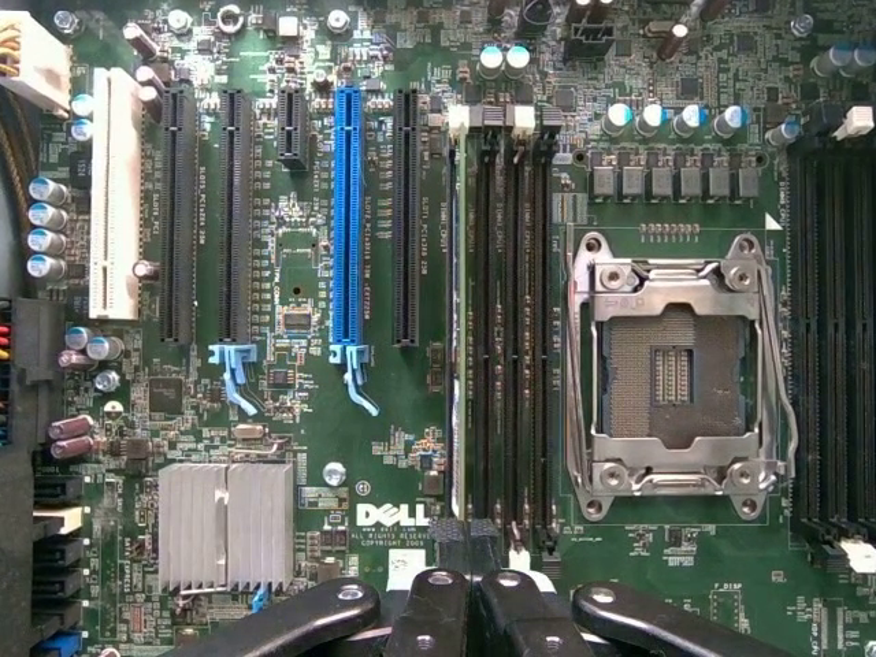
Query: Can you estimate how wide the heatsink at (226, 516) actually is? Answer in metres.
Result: approximately 0.045 metres
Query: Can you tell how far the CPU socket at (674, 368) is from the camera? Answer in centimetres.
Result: approximately 19.4 centimetres
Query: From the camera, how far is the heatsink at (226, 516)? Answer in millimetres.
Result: approximately 188 millimetres
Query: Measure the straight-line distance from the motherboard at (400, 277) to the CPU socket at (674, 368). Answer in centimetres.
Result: approximately 10.4 centimetres
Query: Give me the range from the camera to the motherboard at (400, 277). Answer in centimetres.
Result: approximately 19.3 centimetres
